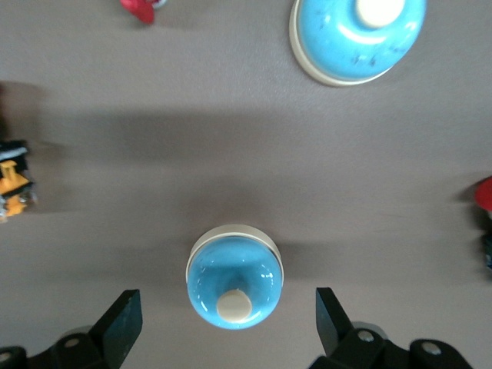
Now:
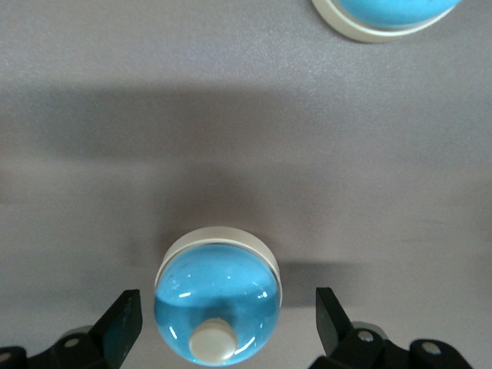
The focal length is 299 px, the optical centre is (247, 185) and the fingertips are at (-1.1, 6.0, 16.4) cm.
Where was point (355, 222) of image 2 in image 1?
[337, 218]
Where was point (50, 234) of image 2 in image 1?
[97, 229]
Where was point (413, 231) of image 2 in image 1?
[382, 224]
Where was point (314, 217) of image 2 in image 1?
[305, 215]
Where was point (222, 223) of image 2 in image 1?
[236, 221]
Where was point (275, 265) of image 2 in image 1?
[277, 253]
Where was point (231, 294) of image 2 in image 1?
[245, 272]
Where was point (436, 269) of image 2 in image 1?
[402, 253]
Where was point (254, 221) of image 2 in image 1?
[260, 219]
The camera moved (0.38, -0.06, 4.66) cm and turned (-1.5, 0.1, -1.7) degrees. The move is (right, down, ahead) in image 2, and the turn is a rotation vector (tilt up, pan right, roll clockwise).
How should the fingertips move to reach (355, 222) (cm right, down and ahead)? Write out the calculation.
In image 1: (337, 218)
Lens distortion: small
Corrected for the turn = (337, 218) rotated by (1.5, -0.1, 1.7) degrees = (335, 213)
Disparity in x = 335 - 355 = -20 px
Pixels from centre = 335 - 247 = 88 px
Depth = (focal length * move right - pixels from centre * move ahead) / disparity = (299 * 0.38 - 88 * 4.66) / (-20) = (113.62 - 410.08) / (-20) = -296.46 / (-20) = 14.8 cm
Right of the camera = (x - centre x) * depth / focal length = (355 - 247) * 14.8 / 299 = 5.3 cm
Down from the camera = (y - centre y) * depth / focal length = (222 - 185) * 14.8 / 299 = 1.8 cm
From the fingertips = (right, down, depth) - fingertips = (5.3, 1.8, 14.8) - (-1.1, 6.0, 16.4) = (6.4, -4.2, -1.6) cm
Between the fingers? no
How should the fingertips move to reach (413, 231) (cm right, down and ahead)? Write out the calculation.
In image 1: (382, 224)
Lens distortion: small
Corrected for the turn = (382, 224) rotated by (1.5, -0.1, 1.7) degrees = (380, 220)
Disparity in x = 380 - 413 = -33 px
Pixels from centre = 380 - 247 = 133 px
Depth = (focal length * move right - pixels from centre * move ahead) / disparity = (299 * 0.38 - 133 * 4.66) / (-33) = (113.62 - 619.78) / (-33) = -506.16 / (-33) = 15.3 cm
Right of the camera = (x - centre x) * depth / focal length = (413 - 247) * 15.3 / 299 = 8.5 cm
Down from the camera = (y - centre y) * depth / focal length = (231 - 185) * 15.3 / 299 = 2.4 cm
From the fingertips = (right, down, depth) - fingertips = (8.5, 2.4, 15.3) - (-1.1, 6.0, 16.4) = (9.6, -3.6, -1.1) cm
Between the fingers? no
